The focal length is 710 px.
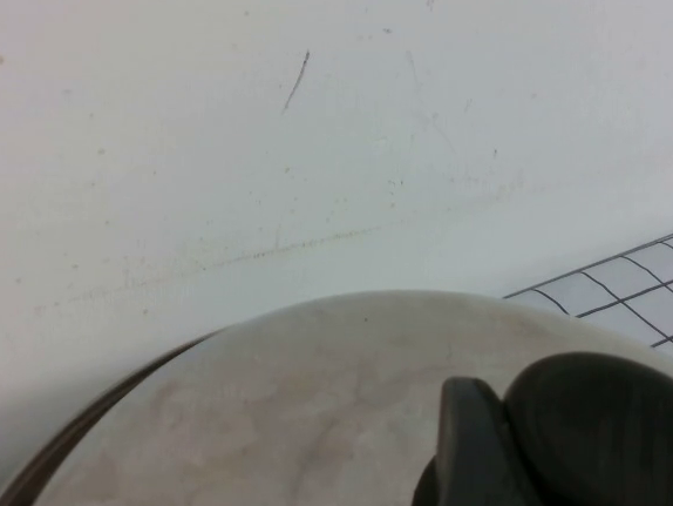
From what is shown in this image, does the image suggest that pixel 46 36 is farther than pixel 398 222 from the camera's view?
No

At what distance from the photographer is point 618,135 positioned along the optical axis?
47.4cm

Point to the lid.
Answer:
(303, 412)

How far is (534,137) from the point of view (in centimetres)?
42.2

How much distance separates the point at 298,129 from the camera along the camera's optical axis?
312mm

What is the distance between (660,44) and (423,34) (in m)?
0.199

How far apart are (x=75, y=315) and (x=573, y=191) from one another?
0.334 metres

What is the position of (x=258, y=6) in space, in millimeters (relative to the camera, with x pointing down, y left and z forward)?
(-93, 29, 269)

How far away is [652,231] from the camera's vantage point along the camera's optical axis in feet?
1.906

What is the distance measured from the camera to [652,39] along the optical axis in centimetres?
43.5

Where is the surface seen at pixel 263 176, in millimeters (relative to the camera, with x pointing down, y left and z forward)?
(-34, 33, 314)

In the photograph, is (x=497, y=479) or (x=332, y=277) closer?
(x=497, y=479)

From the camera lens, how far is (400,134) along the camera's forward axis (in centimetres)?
35.2

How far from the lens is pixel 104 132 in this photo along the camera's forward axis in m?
0.258

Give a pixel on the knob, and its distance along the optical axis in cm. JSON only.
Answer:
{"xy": [612, 431], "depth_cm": 9.4}

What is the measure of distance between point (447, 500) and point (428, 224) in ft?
1.103

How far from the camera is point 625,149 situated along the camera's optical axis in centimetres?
48.8

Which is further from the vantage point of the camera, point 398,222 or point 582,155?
point 582,155

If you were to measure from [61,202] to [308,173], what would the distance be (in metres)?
0.114
